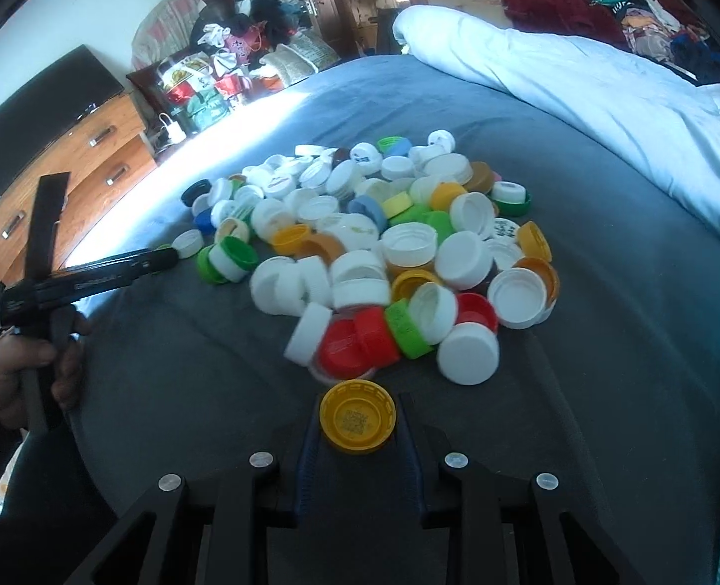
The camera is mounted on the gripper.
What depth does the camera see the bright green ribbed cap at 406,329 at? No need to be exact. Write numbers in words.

Five inches

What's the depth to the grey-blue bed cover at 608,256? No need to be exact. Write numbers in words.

Seven inches

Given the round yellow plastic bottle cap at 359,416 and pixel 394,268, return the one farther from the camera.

Pixel 394,268

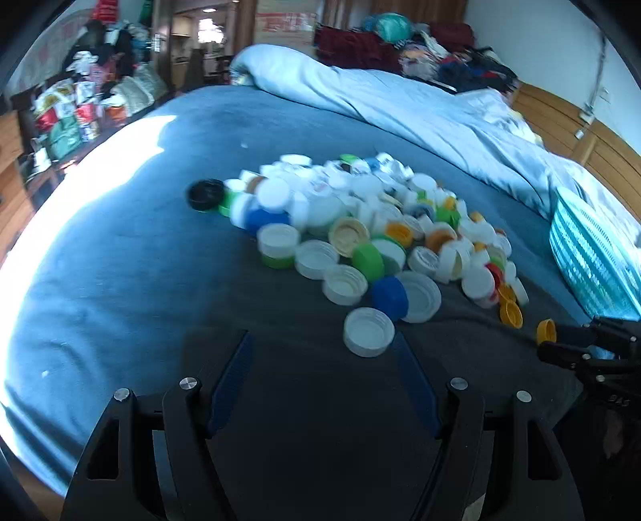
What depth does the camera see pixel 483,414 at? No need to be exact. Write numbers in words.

Two inches

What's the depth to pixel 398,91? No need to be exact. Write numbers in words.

Thirty-three inches

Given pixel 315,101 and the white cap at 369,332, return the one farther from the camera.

Pixel 315,101

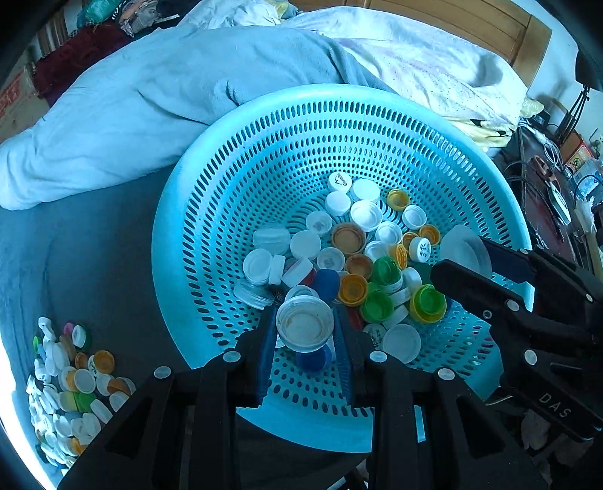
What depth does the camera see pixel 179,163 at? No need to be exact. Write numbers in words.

Seven inches

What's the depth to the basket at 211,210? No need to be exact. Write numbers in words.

Eight inches

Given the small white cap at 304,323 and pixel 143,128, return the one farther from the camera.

Pixel 143,128

